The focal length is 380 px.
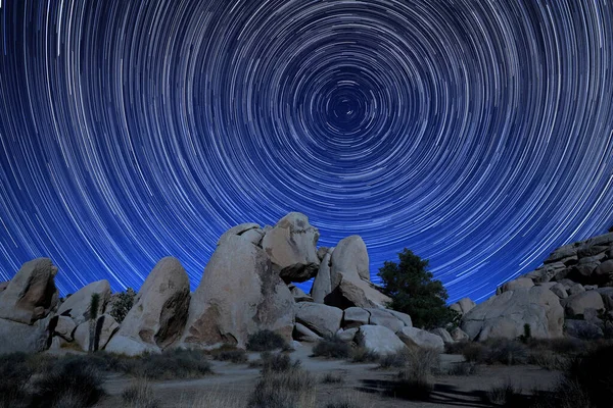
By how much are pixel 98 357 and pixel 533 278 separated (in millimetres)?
61283

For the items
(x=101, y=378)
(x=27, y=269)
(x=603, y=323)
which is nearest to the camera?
(x=101, y=378)

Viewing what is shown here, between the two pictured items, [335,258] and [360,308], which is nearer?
[360,308]

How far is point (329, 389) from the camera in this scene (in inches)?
402

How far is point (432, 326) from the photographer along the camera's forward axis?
115 feet

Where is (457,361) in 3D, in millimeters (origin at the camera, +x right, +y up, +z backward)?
(6892, -7219, -17594)

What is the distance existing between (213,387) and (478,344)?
16374 mm

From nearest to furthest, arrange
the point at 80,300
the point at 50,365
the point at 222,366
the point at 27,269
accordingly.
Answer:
the point at 50,365 → the point at 222,366 → the point at 27,269 → the point at 80,300

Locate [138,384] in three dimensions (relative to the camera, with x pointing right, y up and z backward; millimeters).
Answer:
(-4089, -4387, -9359)

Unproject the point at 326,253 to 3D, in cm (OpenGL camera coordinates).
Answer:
(221, -550, -4272)

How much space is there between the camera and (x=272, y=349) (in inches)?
888

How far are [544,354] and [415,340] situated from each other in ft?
28.6

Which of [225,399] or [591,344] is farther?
[591,344]

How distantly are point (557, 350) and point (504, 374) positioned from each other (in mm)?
9221

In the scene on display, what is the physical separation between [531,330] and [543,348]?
7.31 meters

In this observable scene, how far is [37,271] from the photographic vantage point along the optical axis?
81.0ft

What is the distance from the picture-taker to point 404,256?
42906 millimetres

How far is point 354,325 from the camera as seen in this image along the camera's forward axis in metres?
26.7

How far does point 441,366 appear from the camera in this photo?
1527 cm

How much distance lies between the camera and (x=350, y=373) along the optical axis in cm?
1373

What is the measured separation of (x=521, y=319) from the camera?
88.2ft

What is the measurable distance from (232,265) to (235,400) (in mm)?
19036

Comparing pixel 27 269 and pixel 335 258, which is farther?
pixel 335 258
